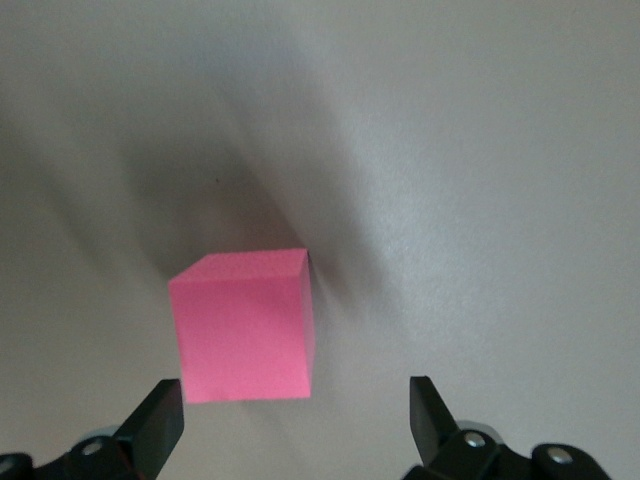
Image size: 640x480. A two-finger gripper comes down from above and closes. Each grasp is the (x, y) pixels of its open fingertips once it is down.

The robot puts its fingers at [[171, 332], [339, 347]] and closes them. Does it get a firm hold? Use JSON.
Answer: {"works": true}

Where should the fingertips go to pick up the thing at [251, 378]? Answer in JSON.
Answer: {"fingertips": [[166, 300], [337, 323]]}

